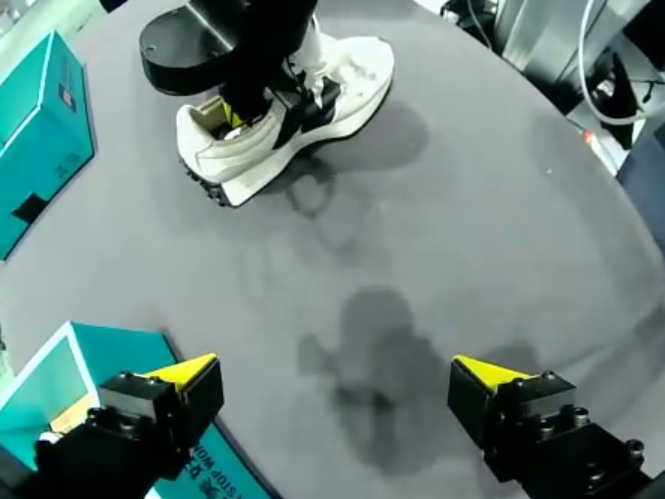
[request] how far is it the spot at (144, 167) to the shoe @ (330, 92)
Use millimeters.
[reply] approximately 269 mm
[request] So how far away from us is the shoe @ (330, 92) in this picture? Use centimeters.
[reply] approximately 30.8 cm
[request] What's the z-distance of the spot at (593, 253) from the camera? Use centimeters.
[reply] approximately 30.8 cm
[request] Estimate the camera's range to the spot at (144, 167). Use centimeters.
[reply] approximately 37.1 cm
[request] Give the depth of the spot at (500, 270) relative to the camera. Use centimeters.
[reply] approximately 31.1 cm
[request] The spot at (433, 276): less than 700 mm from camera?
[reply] yes
